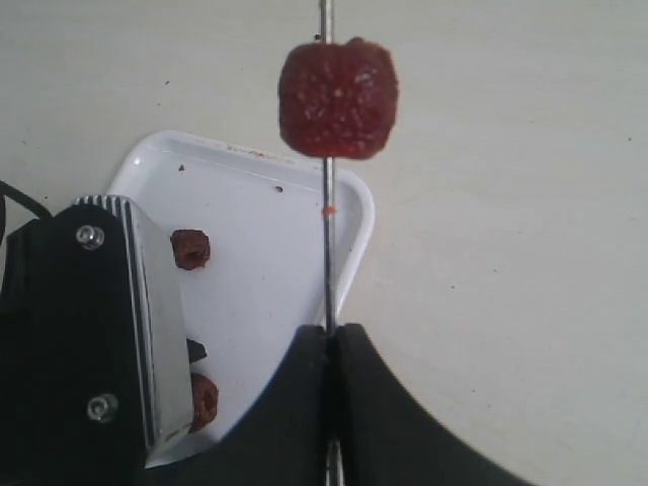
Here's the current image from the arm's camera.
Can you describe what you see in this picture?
A dark red, lumpy piece of what looks like food is stuck on a thin metal rod above a pale surface, with a white tray holding a few more dark red pieces and some black and silver hardware at the left.

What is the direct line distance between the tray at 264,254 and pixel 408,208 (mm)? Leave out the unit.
85

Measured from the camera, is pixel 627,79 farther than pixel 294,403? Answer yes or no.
Yes.

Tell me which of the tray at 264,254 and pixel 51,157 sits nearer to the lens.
tray at 264,254

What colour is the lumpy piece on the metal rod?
It is dark red.

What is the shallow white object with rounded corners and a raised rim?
It is a tray.

